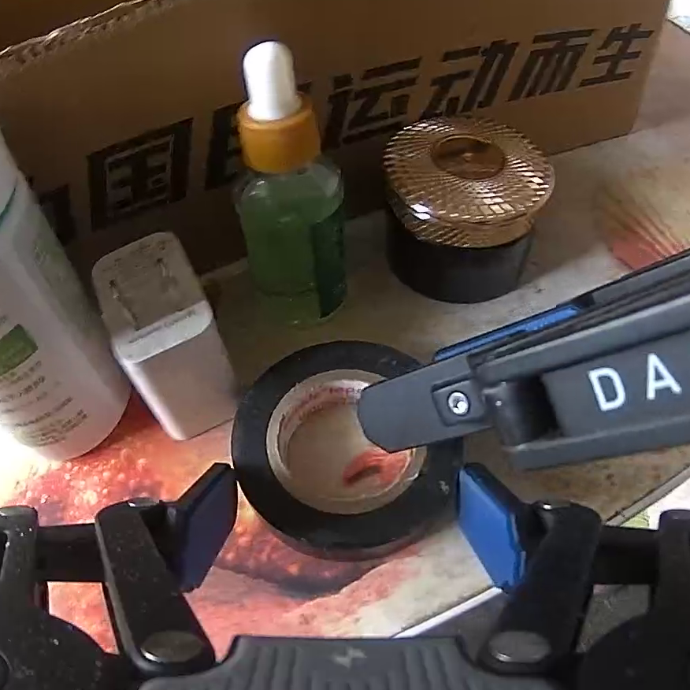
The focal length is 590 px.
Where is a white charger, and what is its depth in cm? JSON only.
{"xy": [165, 337], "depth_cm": 15.4}
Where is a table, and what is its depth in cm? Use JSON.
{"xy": [642, 211], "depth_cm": 24.8}
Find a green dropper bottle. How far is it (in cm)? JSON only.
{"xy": [291, 226], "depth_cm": 17.4}
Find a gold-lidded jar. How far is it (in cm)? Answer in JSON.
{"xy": [461, 194], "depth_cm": 18.7}
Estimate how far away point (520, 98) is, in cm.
22.3
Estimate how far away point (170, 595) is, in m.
0.072
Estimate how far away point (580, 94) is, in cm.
23.7
